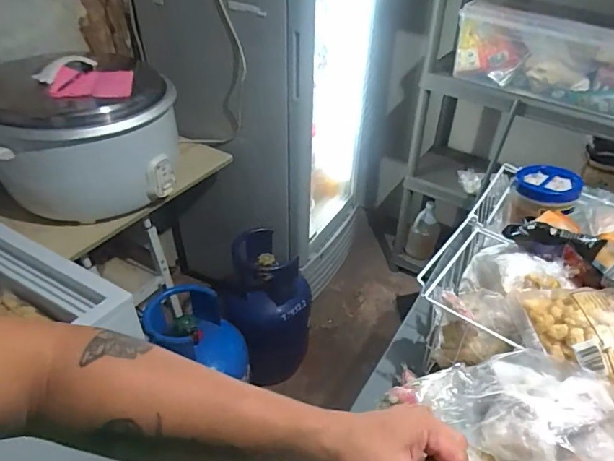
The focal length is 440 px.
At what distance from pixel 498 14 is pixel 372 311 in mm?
1184

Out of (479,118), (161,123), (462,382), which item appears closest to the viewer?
(462,382)

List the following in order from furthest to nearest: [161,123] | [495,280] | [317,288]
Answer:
1. [317,288]
2. [161,123]
3. [495,280]

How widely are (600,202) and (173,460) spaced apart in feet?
3.063

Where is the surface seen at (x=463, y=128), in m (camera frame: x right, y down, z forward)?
(0.639, -0.408, 1.724)

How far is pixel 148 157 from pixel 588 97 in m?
1.226

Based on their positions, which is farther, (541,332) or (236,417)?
(541,332)

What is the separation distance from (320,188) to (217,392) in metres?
1.588

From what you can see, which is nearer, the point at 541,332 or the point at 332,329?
the point at 541,332

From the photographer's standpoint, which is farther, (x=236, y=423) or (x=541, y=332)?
(x=541, y=332)

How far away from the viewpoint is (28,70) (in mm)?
1127

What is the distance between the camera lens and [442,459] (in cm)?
34.0

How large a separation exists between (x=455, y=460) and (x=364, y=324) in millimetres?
1513

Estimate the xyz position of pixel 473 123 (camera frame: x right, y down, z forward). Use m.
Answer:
(0.658, -0.415, 1.666)

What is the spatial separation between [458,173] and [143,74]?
109.2cm

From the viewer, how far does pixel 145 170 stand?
3.682 feet

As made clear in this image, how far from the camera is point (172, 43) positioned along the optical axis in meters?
1.592

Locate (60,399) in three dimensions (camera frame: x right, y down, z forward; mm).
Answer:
(-164, 116, 327)

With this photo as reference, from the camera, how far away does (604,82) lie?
1189 millimetres

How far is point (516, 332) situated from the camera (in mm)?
665

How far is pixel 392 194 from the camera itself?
2.177m

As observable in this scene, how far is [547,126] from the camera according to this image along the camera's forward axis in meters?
1.327

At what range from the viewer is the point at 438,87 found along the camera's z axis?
1.485 metres
